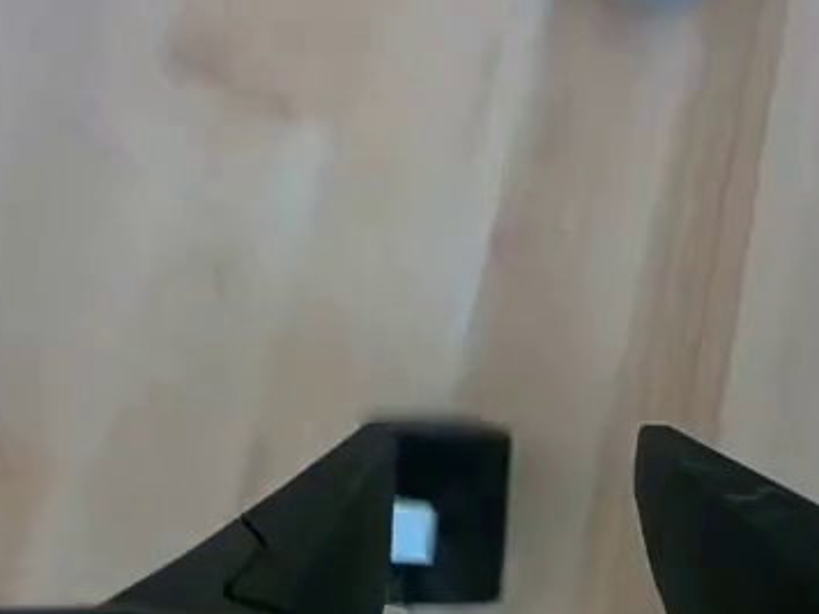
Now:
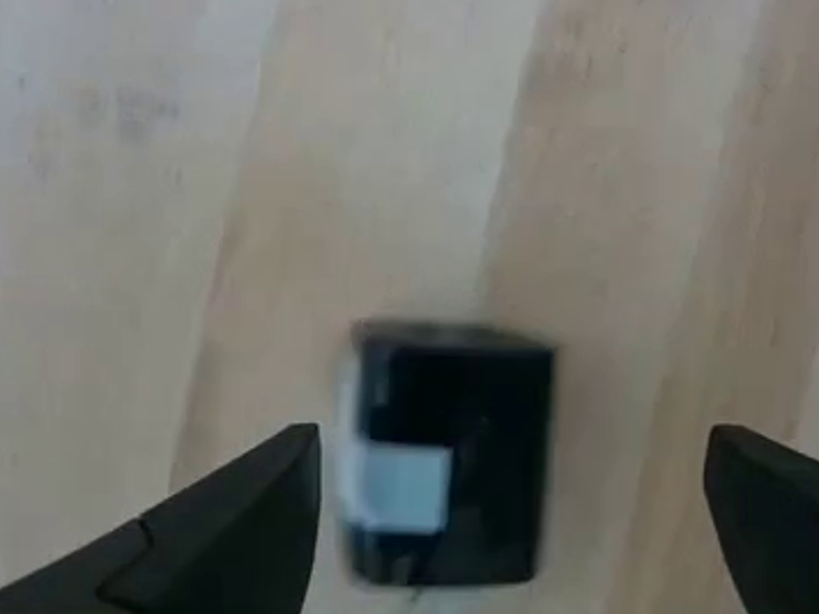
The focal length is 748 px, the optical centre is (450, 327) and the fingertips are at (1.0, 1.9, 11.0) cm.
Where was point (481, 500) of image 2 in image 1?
[455, 539]
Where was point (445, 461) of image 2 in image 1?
[429, 511]
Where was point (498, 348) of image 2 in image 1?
[469, 436]
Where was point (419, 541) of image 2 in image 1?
[410, 569]
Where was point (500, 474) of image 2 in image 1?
[468, 515]
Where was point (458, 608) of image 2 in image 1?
out of view
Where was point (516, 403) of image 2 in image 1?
[479, 471]
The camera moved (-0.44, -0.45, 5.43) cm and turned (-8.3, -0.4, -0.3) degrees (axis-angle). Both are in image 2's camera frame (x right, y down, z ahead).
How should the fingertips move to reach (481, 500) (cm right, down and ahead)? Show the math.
Same point in image 1: (455, 539)
Lens distortion: small
Corrected for the turn = (455, 539) rotated by (8.3, 0.4, 0.3) degrees = (459, 426)
Disparity in y = 426 - 500 = -74 px
Pixels from centre = 426 - 327 = 99 px
Depth = (focal length × move down - pixels from centre × move ahead) / disparity = (748 × (-0.45) - 99 × 5.43) / (-74) = (-336.6 - 537.57) / (-74) = -874.17 / (-74) = 11.8 cm
Right of the camera = (x - centre x) × depth / focal length = (481 - 450) × 11.8 / 748 = 0.5 cm
Down from the camera = (y - centre y) × depth / focal length = (500 - 327) × 11.8 / 748 = 2.7 cm
From the fingertips = (right, down, depth) - fingertips = (0.5, 2.7, 11.8) - (1.0, 1.9, 11.0) = (-0.5, 0.8, 0.8) cm
Would closing now pinch that exact spot? maybe
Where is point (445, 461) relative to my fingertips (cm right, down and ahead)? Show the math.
Same point in image 1: (429, 511)
Lens distortion: small
Corrected for the turn = (429, 511) rotated by (8.3, 0.4, 0.3) degrees = (434, 399)
Disparity in y = 399 - 461 = -62 px
Pixels from centre = 399 - 327 = 72 px
Depth = (focal length × move down - pixels from centre × move ahead) / disparity = (748 × (-0.45) - 72 × 5.43) / (-62) = (-336.6 - 390.96) / (-62) = -727.56 / (-62) = 11.7 cm
Right of the camera = (x - centre x) × depth / focal length = (445 - 450) × 11.7 / 748 = -0.1 cm
Down from the camera = (y - centre y) × depth / focal length = (461 - 327) × 11.7 / 748 = 2.1 cm
From the fingertips = (right, down, depth) - fingertips = (-0.1, 2.1, 11.7) - (1.0, 1.9, 11.0) = (-1.1, 0.2, 0.7) cm
Would closing now pinch that exact spot? maybe
